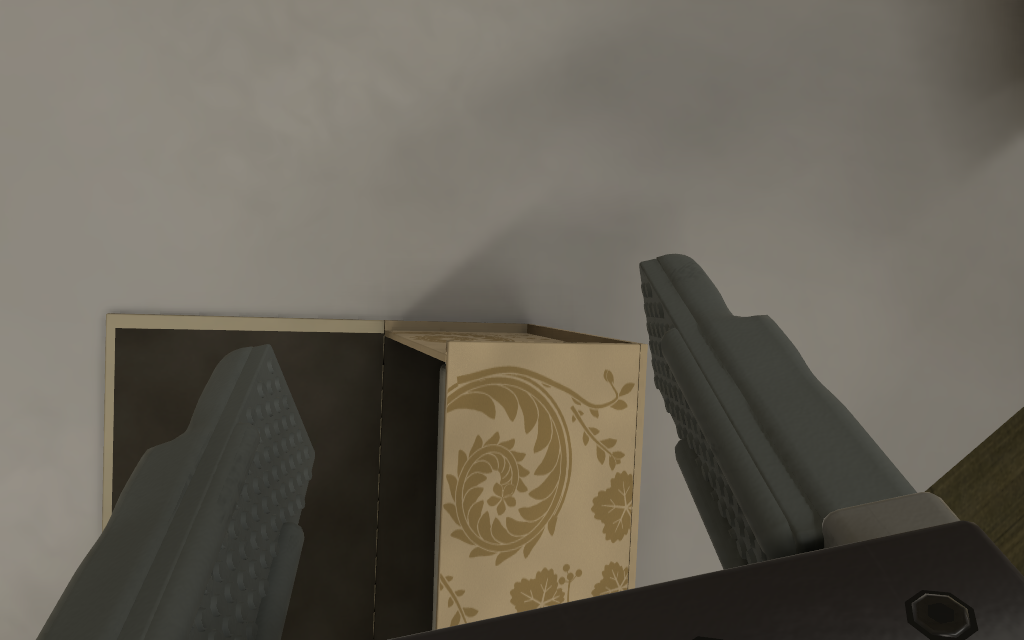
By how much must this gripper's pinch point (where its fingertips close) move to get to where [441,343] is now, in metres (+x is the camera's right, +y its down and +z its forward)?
(-0.021, 0.001, 0.165)

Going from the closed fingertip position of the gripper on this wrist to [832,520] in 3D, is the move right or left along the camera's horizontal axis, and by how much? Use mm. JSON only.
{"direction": "right", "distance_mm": 42}

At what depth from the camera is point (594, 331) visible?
42.8 centimetres

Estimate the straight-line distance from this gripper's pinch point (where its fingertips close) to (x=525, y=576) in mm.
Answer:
158

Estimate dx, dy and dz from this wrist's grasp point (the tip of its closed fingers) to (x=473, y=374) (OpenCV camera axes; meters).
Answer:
(-0.005, 0.011, 0.120)

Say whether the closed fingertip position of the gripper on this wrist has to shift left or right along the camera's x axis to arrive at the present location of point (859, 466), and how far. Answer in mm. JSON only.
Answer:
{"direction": "right", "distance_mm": 48}

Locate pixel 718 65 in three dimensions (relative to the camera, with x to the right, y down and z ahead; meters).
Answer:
(0.121, -0.149, 0.445)

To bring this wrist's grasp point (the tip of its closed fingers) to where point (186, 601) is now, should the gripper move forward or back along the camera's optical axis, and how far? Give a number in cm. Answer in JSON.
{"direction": "back", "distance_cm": 6.1}

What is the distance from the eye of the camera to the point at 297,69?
366 mm

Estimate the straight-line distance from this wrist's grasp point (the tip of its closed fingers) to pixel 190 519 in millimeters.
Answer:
64

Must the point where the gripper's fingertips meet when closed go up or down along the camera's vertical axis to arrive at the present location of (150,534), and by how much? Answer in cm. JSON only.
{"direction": "down", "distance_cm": 2.0}

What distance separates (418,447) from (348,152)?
15.3 centimetres

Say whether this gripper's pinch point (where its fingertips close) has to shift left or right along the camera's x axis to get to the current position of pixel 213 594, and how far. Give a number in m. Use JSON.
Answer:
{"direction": "left", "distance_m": 0.032}

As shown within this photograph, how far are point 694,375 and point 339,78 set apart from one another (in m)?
0.31

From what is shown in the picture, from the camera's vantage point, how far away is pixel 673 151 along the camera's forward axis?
43.8 centimetres

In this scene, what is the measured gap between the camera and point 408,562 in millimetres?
396

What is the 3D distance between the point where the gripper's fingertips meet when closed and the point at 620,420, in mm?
153

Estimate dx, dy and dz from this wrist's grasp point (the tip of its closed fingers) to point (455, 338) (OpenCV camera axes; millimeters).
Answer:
(-17, 0, 197)

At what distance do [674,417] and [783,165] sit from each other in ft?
1.20

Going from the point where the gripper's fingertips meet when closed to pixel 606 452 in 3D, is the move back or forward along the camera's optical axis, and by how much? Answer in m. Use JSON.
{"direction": "forward", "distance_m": 0.140}
